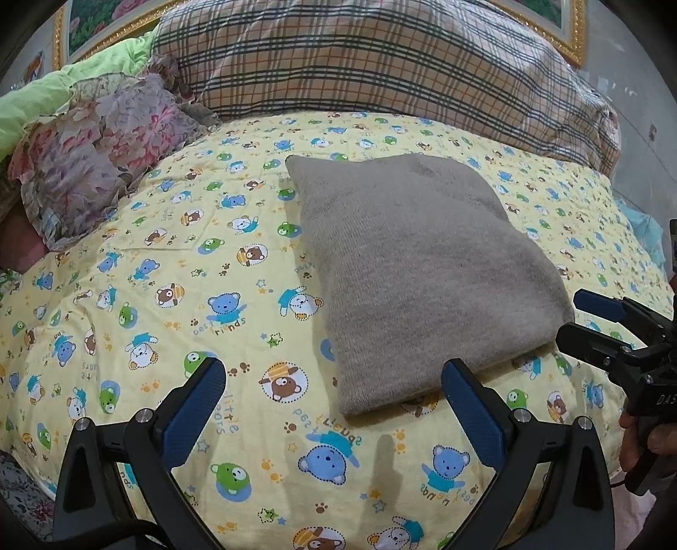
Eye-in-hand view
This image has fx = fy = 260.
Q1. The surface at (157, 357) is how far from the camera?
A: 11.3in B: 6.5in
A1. B

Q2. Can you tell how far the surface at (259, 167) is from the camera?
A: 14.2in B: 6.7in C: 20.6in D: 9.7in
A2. A

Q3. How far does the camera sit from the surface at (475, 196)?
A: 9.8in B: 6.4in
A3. A

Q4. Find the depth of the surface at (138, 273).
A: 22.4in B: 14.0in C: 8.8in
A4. C

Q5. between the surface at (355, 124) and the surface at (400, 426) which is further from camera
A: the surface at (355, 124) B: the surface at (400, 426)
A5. A

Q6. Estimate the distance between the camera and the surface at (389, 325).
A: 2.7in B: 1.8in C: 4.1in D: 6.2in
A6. D

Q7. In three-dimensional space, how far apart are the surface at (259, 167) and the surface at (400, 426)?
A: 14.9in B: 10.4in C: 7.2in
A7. A

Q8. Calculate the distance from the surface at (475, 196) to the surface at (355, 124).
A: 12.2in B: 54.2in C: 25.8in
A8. A

